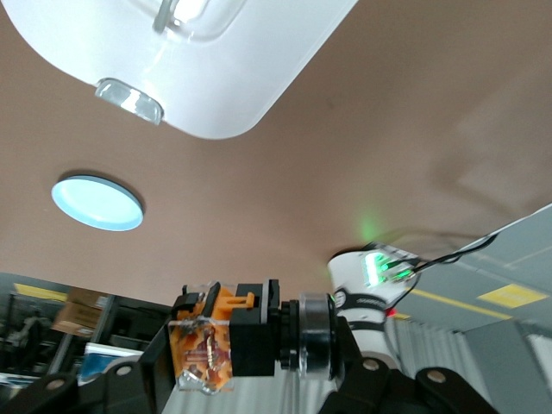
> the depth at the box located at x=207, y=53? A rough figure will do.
11 inches
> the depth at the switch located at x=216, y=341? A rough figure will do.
5 inches
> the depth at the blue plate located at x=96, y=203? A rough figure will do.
29 inches
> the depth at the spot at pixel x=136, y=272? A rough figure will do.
40 inches
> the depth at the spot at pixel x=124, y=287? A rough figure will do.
45 inches
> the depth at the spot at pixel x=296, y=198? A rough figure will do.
27 inches
